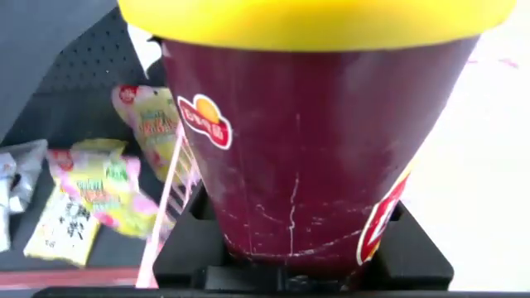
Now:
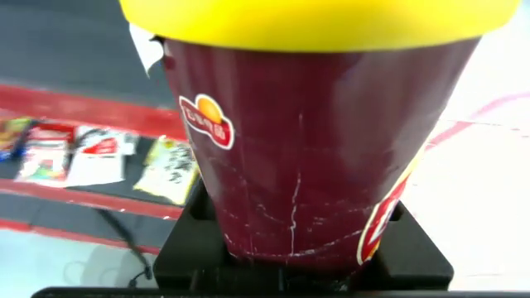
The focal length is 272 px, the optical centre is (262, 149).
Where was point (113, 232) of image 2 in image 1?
out of view
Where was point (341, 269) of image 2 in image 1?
on the gripper
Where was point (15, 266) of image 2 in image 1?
out of view
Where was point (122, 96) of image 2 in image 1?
out of view
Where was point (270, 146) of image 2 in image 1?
on the gripper
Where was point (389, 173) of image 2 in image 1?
on the gripper
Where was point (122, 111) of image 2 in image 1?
out of view
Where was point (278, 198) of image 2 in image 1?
on the gripper
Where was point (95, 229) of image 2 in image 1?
out of view
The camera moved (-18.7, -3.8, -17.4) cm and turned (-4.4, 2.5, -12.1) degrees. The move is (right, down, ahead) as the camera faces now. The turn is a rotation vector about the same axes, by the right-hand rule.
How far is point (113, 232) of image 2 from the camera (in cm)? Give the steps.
In image 1: out of view, so can't triangulate
Estimated depth ≈ 103.0 cm
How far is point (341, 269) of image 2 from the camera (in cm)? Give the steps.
In image 1: it moves with the camera, so can't triangulate
Estimated depth ≈ 7.3 cm
